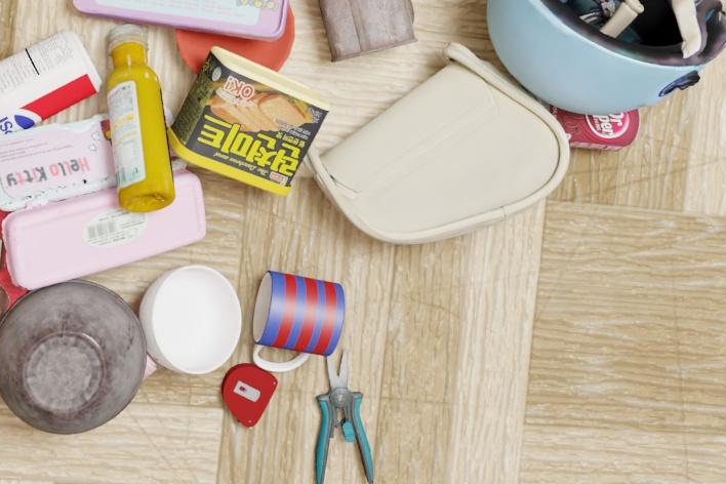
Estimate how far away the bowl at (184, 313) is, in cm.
93.8
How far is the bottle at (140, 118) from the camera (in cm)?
90.3
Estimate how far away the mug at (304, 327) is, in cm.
96.3
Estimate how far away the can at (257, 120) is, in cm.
92.1
